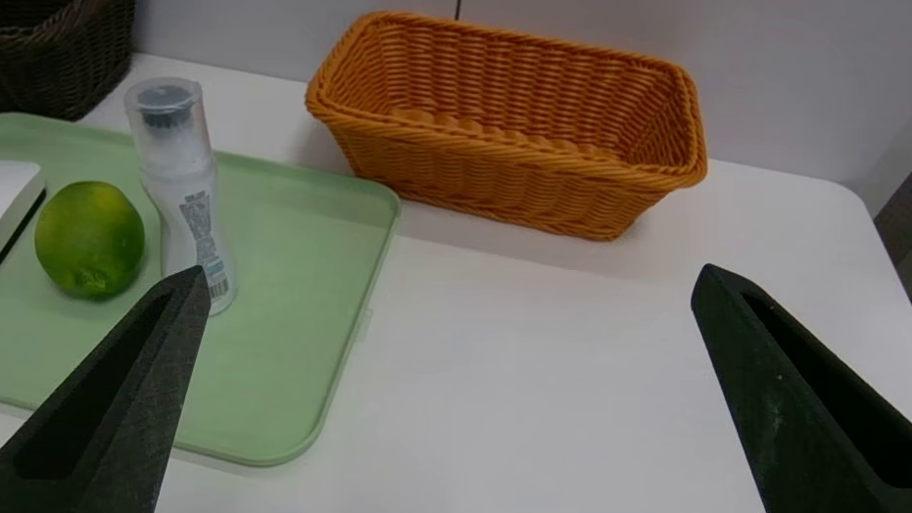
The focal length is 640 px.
Would a positive result for the width of the green fruit @ (90, 229) minus the width of the orange basket @ (443, 92) indicate a calculation mistake?

Yes

At the same distance, could all of the orange basket @ (443, 92) be captured in a frame sized to just contain the green fruit @ (90, 229)?

No

Which way should a virtual pan shift the view, right or left, so that the green fruit @ (90, 229) drifts toward the edge?

Right

